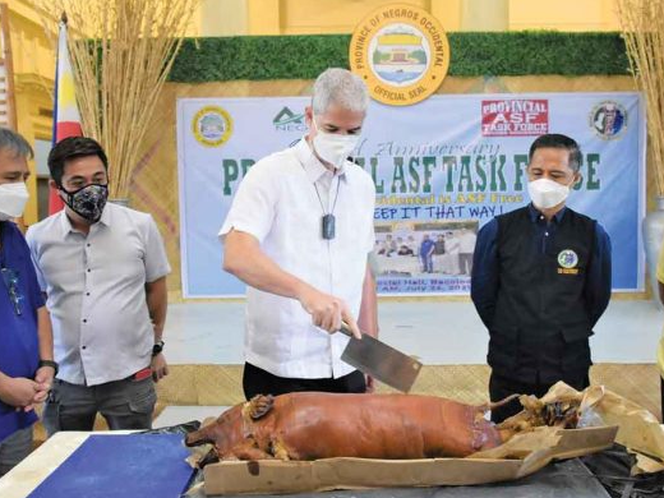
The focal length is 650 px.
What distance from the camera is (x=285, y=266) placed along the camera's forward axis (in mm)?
1801

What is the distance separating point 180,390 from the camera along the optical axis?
3298 millimetres

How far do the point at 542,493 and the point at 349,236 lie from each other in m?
0.90

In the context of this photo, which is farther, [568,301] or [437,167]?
[437,167]

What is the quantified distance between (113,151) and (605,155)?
3243mm

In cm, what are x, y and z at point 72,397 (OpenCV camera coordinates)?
(-82, 47, 207)

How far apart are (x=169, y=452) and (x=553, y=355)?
46.5 inches

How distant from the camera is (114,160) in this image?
4.06 meters

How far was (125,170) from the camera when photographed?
4114mm

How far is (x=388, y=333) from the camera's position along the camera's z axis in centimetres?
370

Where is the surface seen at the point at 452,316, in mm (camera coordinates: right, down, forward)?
(772, 429, 4111)

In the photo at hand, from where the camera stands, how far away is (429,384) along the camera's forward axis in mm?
3139

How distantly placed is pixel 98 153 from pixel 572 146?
149 centimetres

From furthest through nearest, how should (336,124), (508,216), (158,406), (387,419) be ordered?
(158,406)
(508,216)
(336,124)
(387,419)

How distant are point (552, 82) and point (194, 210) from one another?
2.60 meters

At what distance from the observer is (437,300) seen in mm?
4491

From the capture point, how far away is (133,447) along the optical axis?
1.55 meters

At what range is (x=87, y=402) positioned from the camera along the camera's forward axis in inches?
81.9

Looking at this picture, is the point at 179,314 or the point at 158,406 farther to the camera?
the point at 179,314

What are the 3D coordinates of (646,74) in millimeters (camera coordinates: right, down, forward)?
(2010, -1113, 4045)

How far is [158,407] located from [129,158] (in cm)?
164

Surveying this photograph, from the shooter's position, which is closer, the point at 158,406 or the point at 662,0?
the point at 158,406

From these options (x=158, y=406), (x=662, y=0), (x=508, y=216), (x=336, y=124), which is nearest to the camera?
(x=336, y=124)
